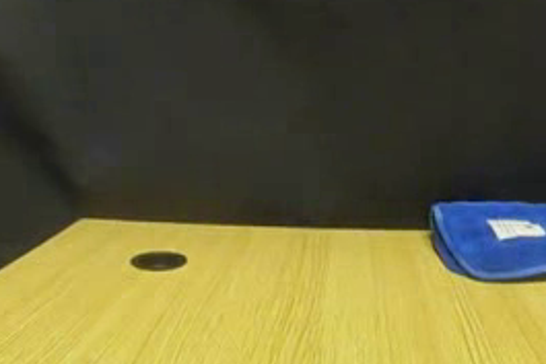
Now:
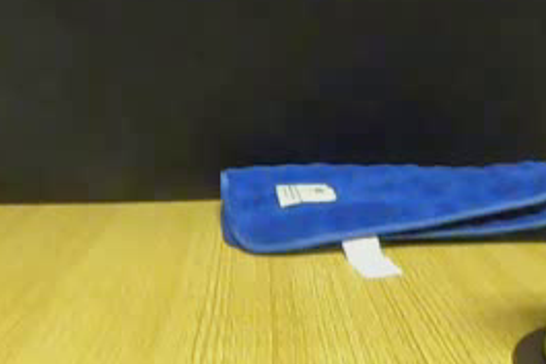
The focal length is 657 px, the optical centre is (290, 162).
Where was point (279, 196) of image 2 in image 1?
[493, 230]
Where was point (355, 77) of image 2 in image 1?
out of view
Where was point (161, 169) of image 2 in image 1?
[368, 199]
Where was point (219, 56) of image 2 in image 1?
[443, 99]
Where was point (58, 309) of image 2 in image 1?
[326, 328]
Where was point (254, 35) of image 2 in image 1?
[476, 83]
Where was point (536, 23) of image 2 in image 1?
out of view
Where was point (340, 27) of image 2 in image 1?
out of view
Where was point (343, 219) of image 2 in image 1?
out of view
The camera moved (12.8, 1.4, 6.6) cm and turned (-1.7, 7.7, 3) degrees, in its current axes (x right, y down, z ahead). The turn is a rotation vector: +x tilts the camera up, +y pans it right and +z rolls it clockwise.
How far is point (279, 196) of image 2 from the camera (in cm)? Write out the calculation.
In image 1: (493, 230)
Lens distortion: too large to triangulate
Depth by eye ≈ 59.9 cm
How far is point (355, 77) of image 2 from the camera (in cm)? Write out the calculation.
In image 1: out of view, so can't triangulate
Depth by eye ≈ 60.2 cm
